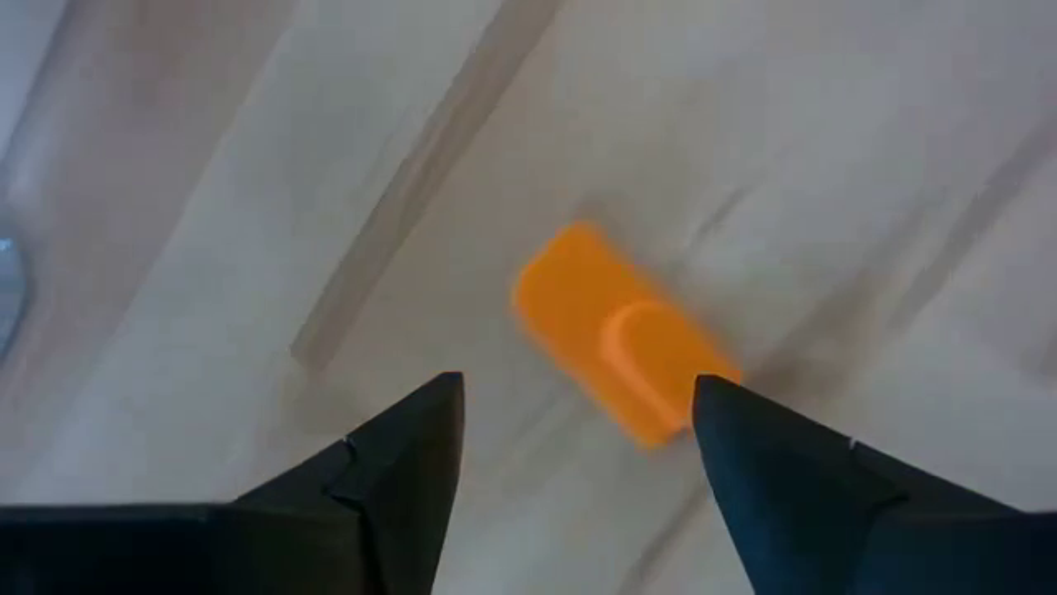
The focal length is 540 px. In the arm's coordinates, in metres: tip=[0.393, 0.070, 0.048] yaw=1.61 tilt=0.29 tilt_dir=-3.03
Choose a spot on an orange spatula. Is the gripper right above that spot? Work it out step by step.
Orange spatula: at (623, 336)
Where the gripper would land: (575, 369)
Gap right in the picture ≈ 0.011 m
Gap up in the picture ≈ 0.009 m
Picture right, in the arm's axes = (cos(yaw), sin(yaw)) = (cos(1.61), sin(1.61)) = (-0.039, 0.999)
Picture up, in the arm's axes = (-sin(yaw), cos(yaw)) = (-0.999, -0.039)
Move = gap right × picture right + gap up × picture up = 0.011 × (-0.039, 0.999) + 0.009 × (-0.999, -0.039) = (-0.009, 0.011) m
Target = tip + move = (0.393, 0.070) + (-0.009, 0.011) = (0.384, 0.081) m
Length of the move = √((-0.009)² + 0.011²) = 0.014 m
Lined up (within 0.02 m)? 0.014 < 0.02, so yes
